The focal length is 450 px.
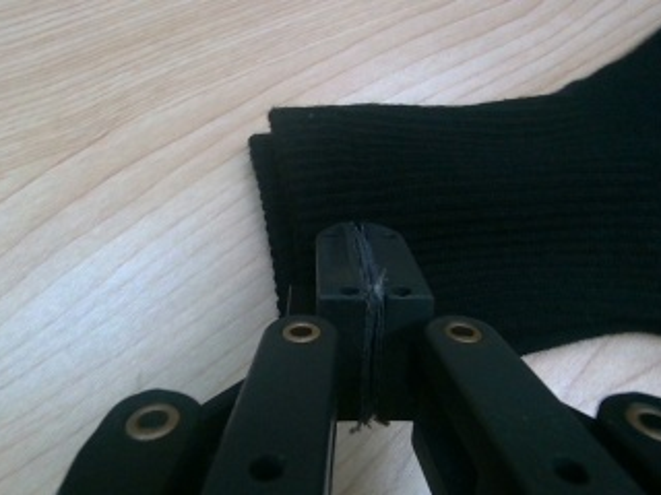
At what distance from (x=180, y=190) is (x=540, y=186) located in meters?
0.096

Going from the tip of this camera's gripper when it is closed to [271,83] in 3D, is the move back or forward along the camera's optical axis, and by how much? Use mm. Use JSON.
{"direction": "forward", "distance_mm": 32}

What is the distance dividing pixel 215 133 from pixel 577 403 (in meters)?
0.124

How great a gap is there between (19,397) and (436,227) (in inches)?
4.15

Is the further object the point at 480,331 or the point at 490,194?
the point at 490,194

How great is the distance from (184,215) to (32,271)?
1.64 inches

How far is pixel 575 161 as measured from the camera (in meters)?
0.122

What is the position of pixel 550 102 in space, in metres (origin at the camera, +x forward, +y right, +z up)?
(0.149, 0.072, 0.048)

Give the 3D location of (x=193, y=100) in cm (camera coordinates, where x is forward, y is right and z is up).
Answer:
(14.0, -4.4, 4.7)

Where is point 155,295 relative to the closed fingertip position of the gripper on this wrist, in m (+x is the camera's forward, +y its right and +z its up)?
(0.001, -0.051, -0.005)

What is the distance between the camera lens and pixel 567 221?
4.28 inches

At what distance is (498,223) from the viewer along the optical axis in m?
0.106

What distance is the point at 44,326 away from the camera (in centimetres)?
10.9

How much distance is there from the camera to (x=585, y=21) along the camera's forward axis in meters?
0.173

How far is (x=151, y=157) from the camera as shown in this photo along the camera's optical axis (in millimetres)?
131

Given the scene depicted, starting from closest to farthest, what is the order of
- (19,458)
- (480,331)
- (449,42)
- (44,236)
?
(480,331) < (19,458) < (44,236) < (449,42)

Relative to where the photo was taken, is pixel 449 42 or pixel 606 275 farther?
pixel 449 42

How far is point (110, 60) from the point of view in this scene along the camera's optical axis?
144 mm

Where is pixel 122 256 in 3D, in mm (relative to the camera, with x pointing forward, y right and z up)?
(118, -56, -2)

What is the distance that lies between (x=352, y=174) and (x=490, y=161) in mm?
39

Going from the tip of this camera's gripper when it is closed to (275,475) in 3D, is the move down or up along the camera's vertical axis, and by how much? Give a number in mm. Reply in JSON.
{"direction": "down", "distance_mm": 18}

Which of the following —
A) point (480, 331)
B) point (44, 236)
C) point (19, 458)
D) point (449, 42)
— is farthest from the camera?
point (449, 42)

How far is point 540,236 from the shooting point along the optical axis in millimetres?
106

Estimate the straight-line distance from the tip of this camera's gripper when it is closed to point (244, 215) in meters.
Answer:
0.036

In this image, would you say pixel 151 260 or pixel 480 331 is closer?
pixel 480 331

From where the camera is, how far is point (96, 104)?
0.136m

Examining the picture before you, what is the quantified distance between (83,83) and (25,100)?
1.8 cm
